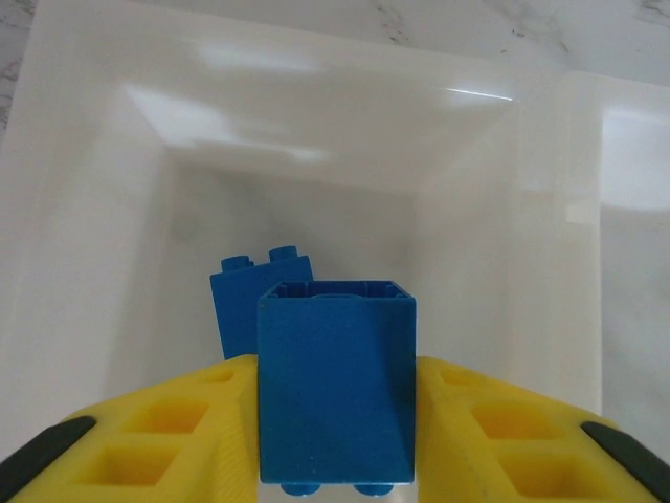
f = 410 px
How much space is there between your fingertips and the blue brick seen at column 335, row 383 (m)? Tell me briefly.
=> The blue brick seen at column 335, row 383 lies roughly 0.014 meters from the fingertips.
